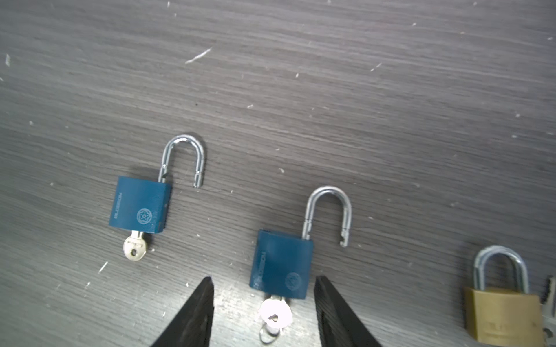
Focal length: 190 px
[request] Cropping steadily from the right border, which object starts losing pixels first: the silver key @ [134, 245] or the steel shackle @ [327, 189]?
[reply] the steel shackle
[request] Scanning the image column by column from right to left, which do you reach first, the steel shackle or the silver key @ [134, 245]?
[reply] the steel shackle
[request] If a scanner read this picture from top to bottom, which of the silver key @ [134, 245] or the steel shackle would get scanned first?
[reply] the steel shackle
